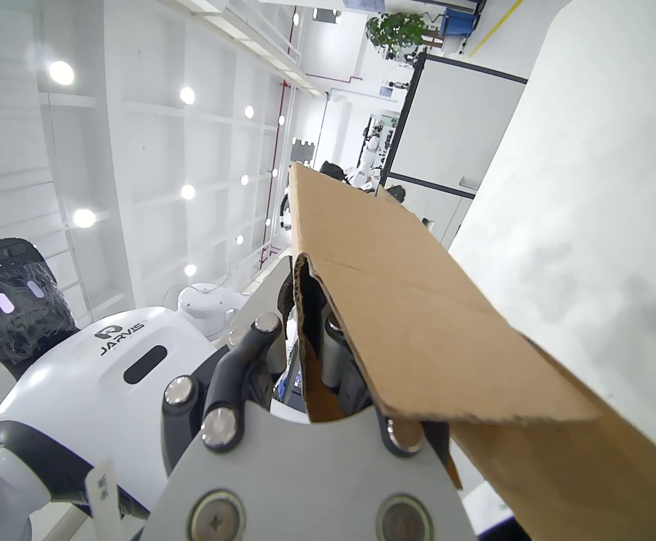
- Estimate depth: pixel <180, 250>. No need to be exact. Answer in a sentence.
- From the viewpoint of this photo, pixel <180, 250> is 17 ft away.
- How far away from the viewer does pixel <197, 159> sit? No need to be exact. Tell me briefly.
- The range from the camera to pixel <197, 159> is 16 ft.
- In terms of distance from the camera, by what margin does pixel <424, 31> exceed pixel <373, 158>? No need to be exact. Answer in a sentence.
- From the camera, pixel <424, 31> is more distant than pixel <373, 158> by 6 ft.
- Let me know the depth of pixel <175, 207>. No need to be exact. Tell me briefly.
- The picture puts pixel <175, 207> at a depth of 15 ft.
- What distance is pixel <197, 194> from the camera at? No need to be exact. Tell me briefly.
- Along the camera's viewing axis, pixel <197, 194> is 17 ft out.
